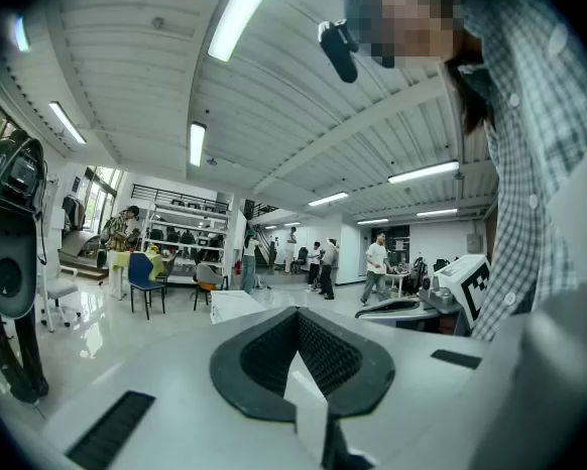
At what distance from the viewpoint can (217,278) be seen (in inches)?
80.60

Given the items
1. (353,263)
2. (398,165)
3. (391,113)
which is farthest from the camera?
(353,263)

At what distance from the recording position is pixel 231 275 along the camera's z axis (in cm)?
412.2

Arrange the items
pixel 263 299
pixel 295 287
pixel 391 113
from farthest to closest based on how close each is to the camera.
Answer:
pixel 295 287 > pixel 263 299 > pixel 391 113

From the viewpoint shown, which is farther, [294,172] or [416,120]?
[294,172]

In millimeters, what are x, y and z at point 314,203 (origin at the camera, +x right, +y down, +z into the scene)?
(554, -854, 4014)

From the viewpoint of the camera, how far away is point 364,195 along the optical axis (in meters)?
3.931

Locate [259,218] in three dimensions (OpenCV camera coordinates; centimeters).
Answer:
(-141.4, -70.0, 628.1)

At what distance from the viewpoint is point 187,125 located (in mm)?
1595

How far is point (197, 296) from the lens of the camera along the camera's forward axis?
2107 mm

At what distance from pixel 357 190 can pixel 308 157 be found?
192.6cm

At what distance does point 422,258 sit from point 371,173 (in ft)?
7.675

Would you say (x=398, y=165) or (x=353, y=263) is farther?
(x=353, y=263)

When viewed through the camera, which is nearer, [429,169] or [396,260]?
[429,169]

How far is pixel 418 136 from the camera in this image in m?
1.677

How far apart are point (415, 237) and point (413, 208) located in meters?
1.610

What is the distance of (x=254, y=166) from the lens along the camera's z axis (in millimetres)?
3161

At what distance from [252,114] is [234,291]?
255.9cm

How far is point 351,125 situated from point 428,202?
3.951m

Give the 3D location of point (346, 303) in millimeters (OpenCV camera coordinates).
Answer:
(1290, 1665, 3426)

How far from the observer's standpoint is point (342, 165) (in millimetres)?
2834

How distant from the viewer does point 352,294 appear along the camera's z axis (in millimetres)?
4352

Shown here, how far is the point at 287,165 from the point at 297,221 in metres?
3.400
